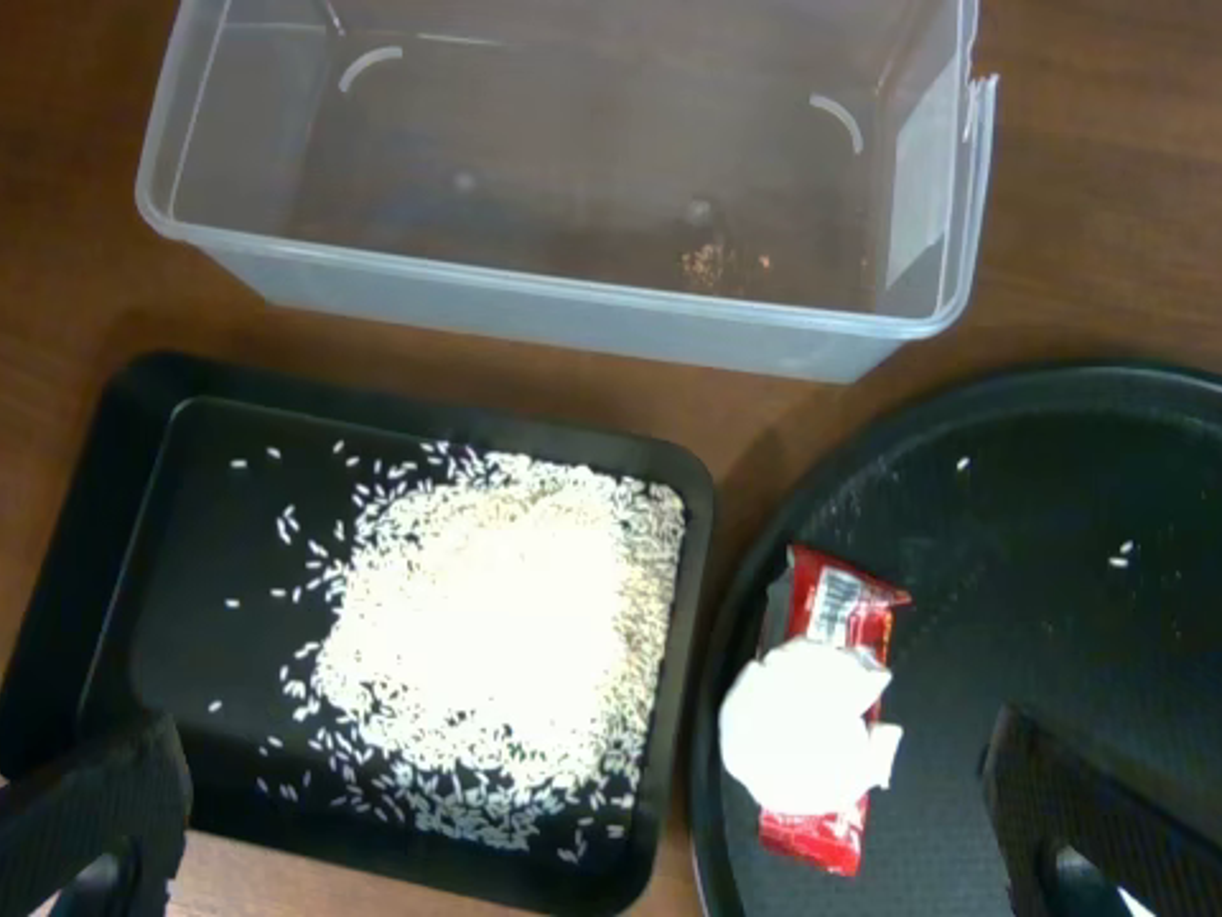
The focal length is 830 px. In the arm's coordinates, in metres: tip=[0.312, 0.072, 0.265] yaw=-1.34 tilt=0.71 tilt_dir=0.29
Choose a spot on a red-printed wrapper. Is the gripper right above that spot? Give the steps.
Red-printed wrapper: pixel (831, 607)
Spot straight below the gripper: (615, 695)
Gap right in the image ≈ 0.085 m
Gap up in the image ≈ 0.035 m
Image right, in the arm's axes = (cos(yaw), sin(yaw)) = (cos(-1.34), sin(-1.34)) = (0.229, -0.973)
Image up, in the arm's axes = (-sin(yaw), cos(yaw)) = (0.973, 0.229)
Move = gap right × image right + gap up × image up = 0.085 × (0.229, -0.973) + 0.035 × (0.973, 0.229) = (0.054, -0.075) m
Target = tip + move = (0.312, 0.072) + (0.054, -0.075) = (0.366, -0.003) m
Distance to move = √(0.054² + (-0.075)²) = 0.092 m
Lined up (within 0.02 m)? 0.092 ≥ 0.02, so no
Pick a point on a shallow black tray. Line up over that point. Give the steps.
Shallow black tray: pixel (136, 640)
Spot straight below the gripper: (615, 695)
Gap right in the image ≈ -0.217 m
Gap up in the image ≈ 0.020 m
Image right, in the arm's axes = (cos(yaw), sin(yaw)) = (cos(-1.34), sin(-1.34)) = (0.229, -0.973)
Image up, in the arm's axes = (-sin(yaw), cos(yaw)) = (0.973, 0.229)
Move = gap right × image right + gap up × image up = -0.217 × (0.229, -0.973) + 0.020 × (0.973, 0.229) = (-0.030, 0.216) m
Target = tip + move = (0.312, 0.072) + (-0.030, 0.216) = (0.282, 0.288) m
Distance to move = √((-0.030)² + 0.216²) = 0.218 m
Lined up already (within 0.02 m)? 0.218 ≥ 0.02, so no
